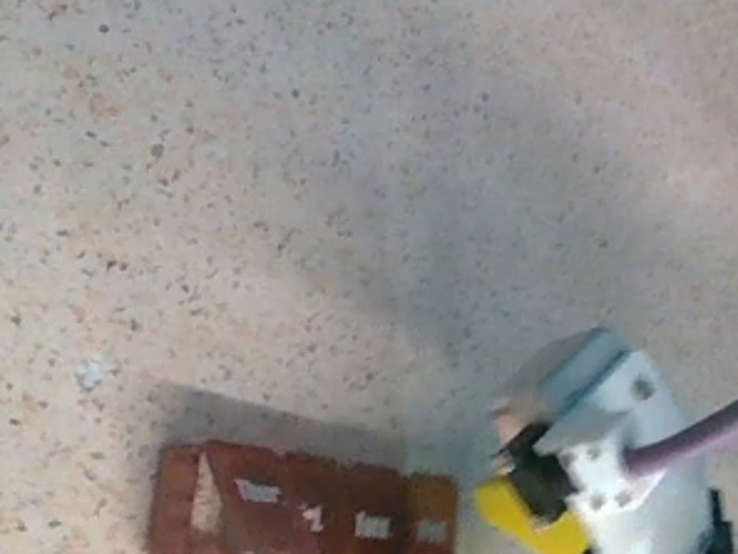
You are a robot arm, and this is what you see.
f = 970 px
Prompt: Along the optical axis, what's the offset from the point at [152, 408] to the point at [396, 344]? Report lengths in centimeters. Tell me briefly.
Response: I'd say 7.6 centimetres.

Prompt: Find the distance between the point at [26, 122] and the camera. Report lengths in centimeters. Tell me briefly.
Response: Roughly 27.6 centimetres.

Prompt: Checking: how far is the point at [118, 540] from my camera right now? Report lengths in centimeters. Tell me briefly.
Response: That's 28.3 centimetres.

Prompt: The point at [704, 431] from the point at [319, 142], distance? Report lengths in centimeters. Tell me briefly.
Response: ~18.4 centimetres

Prompt: Relative to the camera, is the point at [319, 142] nearer than the point at [704, 431]? (yes/no)
Response: no

